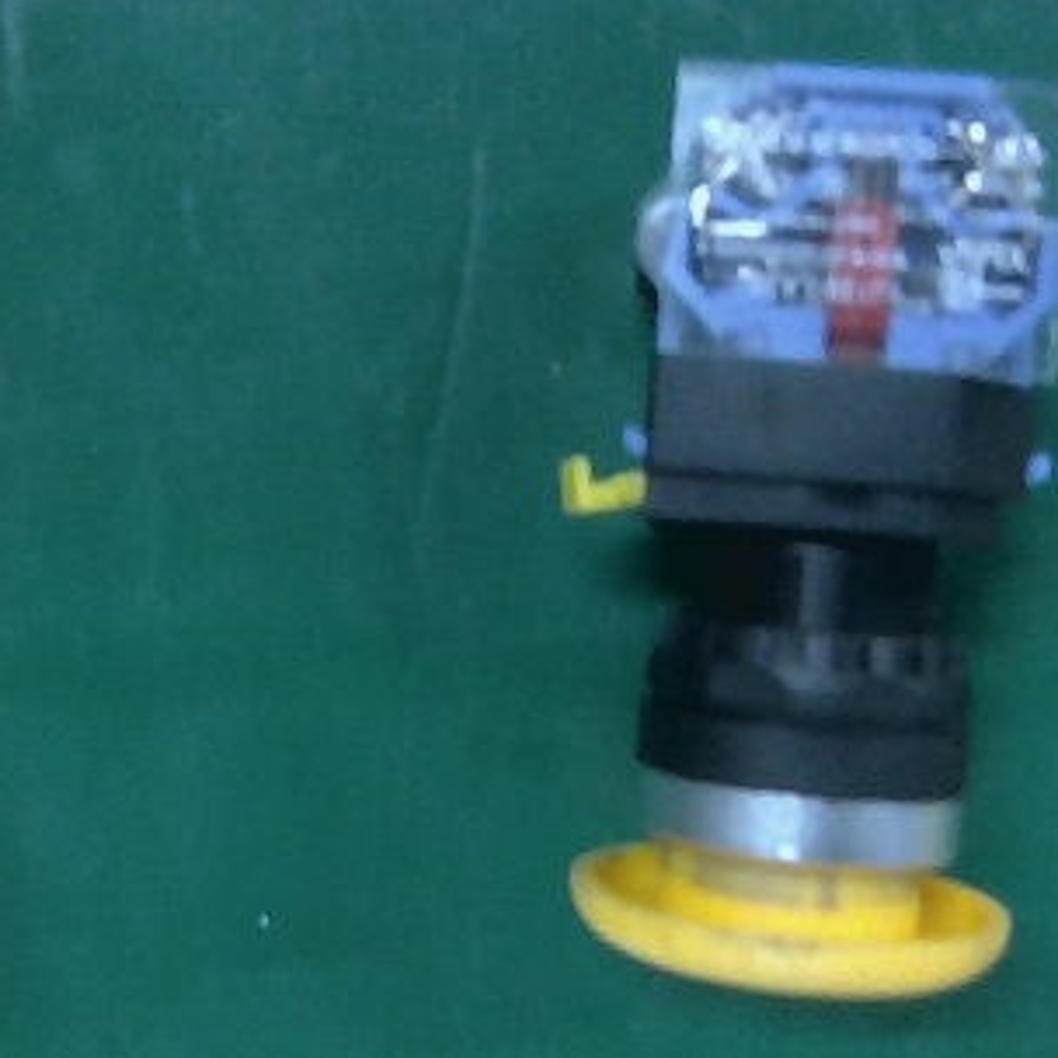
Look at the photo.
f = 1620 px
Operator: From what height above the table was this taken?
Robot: The camera is at 15.5 centimetres.
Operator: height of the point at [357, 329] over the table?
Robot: It's 0.0 centimetres up.
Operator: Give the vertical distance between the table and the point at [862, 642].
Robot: It's 2.0 centimetres up.
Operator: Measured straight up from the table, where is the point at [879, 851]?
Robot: Its height is 2.3 centimetres.
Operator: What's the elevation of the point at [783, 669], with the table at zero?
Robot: It's 2.2 centimetres up.
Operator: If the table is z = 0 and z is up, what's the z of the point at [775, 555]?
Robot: It's 1.8 centimetres up.
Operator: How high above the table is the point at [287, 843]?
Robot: Its height is 0.0 centimetres.
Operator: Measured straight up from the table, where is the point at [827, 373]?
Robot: It's 1.8 centimetres up.
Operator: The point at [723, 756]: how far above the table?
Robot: It's 2.2 centimetres up.
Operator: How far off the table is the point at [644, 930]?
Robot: It's 1.7 centimetres up.
